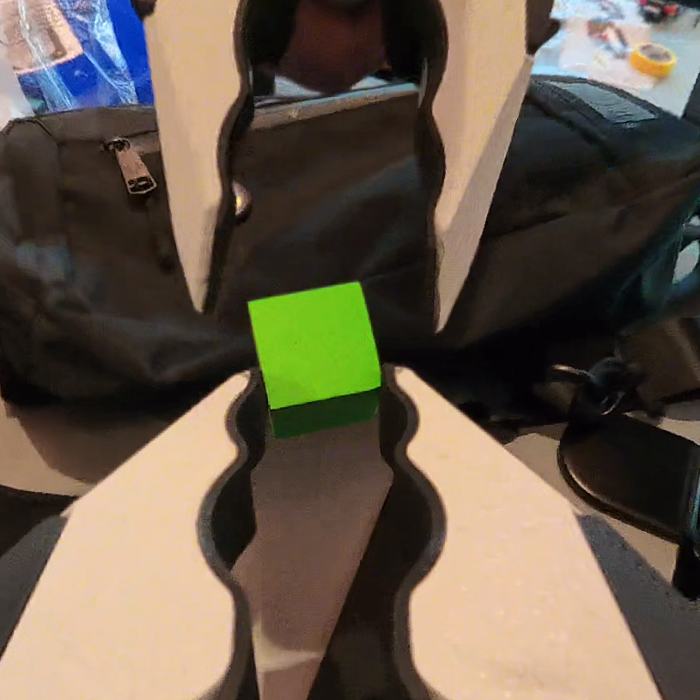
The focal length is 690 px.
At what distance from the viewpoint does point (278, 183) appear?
14.52 inches

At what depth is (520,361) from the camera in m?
0.340

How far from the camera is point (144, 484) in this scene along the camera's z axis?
3.80 inches

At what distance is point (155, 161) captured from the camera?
0.360 metres

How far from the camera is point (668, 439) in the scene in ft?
1.149

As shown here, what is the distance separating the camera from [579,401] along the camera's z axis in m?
0.337

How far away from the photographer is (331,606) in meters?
0.272

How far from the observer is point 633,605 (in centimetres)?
7.7
